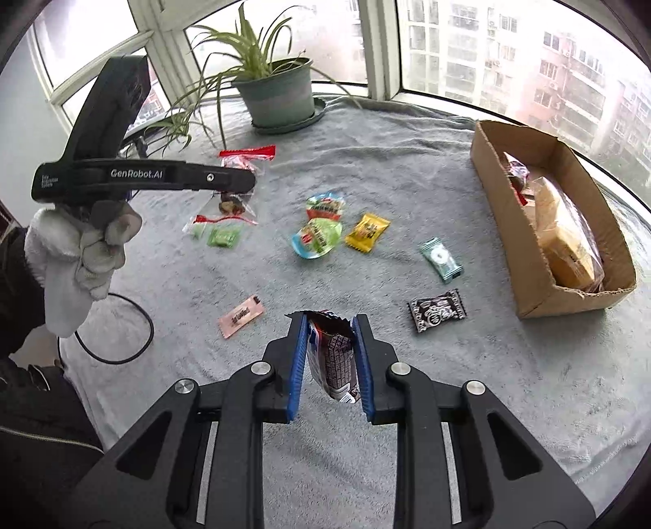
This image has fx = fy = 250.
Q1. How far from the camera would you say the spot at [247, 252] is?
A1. Depth: 26.8 cm.

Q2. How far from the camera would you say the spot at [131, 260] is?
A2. Depth: 30.0 cm.

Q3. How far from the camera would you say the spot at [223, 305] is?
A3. Depth: 23.5 cm.

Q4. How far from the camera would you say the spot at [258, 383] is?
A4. Depth: 7.0 cm.

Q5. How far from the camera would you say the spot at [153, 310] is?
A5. Depth: 24.4 cm.

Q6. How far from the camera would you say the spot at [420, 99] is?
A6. Depth: 39.1 cm.

